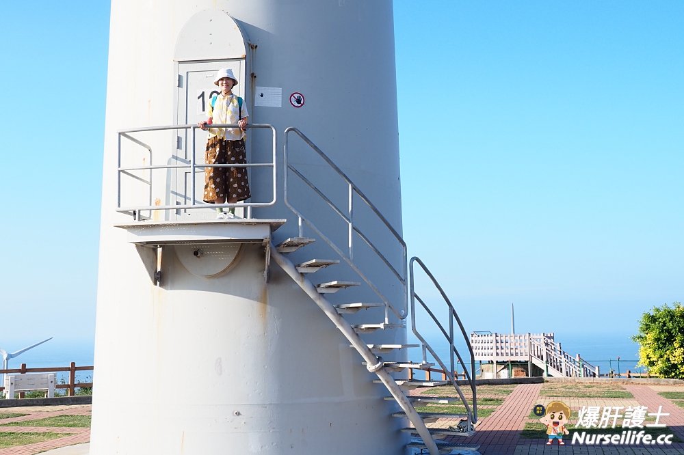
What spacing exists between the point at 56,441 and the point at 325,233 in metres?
8.33

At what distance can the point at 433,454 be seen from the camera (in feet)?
31.3

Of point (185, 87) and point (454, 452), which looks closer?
point (185, 87)

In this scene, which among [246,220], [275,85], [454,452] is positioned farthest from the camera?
[454,452]

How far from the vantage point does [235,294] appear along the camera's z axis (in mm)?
8625

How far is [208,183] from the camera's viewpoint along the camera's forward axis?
26.6 feet

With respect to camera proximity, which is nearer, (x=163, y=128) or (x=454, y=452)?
(x=163, y=128)

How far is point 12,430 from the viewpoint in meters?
15.6

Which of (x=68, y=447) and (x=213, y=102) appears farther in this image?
(x=68, y=447)

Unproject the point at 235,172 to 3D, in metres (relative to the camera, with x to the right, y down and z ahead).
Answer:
(-1.26, -0.65, 8.17)

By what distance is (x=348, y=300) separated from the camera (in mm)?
9195

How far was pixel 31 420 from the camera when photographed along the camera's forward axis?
17641 millimetres

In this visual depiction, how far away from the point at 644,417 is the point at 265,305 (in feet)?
36.5

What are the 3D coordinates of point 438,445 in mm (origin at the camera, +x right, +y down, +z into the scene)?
(1400, 3173, 10070)

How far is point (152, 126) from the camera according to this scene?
822 cm

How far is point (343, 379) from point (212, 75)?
4260 mm

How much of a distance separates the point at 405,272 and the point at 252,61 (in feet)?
11.1

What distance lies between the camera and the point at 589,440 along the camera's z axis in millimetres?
12875

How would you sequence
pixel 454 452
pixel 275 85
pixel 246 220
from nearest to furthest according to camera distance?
pixel 246 220 < pixel 275 85 < pixel 454 452

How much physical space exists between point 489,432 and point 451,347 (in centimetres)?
573

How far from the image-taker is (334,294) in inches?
358

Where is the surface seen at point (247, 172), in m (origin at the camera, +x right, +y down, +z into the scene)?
(-1.17, -0.68, 8.54)

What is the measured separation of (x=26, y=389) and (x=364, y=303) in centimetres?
1795
